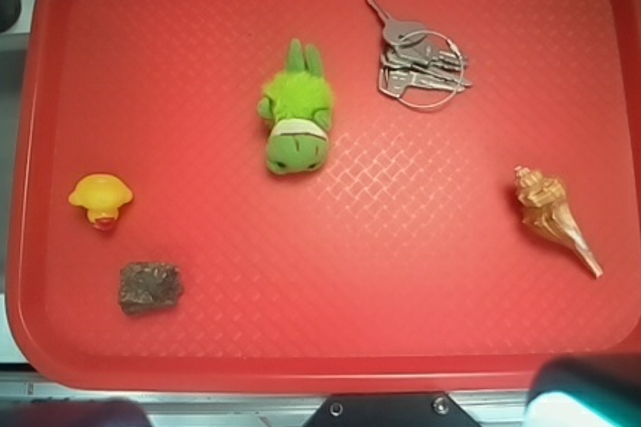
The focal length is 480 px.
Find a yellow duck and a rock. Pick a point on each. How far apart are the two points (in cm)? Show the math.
Yellow duck: at (100, 199), depth ≈ 26.8 cm
Rock: at (149, 288), depth ≈ 26.1 cm
Offset in the image plane ≈ 5.9 cm
Depth offset = 26.8 - 26.1 = 0.7 cm
Distance = √(offset in the image plane² + depth offset²) = √(5.9² + 0.7²) = 5.9 cm
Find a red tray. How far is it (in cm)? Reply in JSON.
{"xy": [346, 345], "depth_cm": 28.0}
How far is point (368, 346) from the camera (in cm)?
28.0
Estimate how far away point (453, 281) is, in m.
0.284
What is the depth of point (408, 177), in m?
0.291
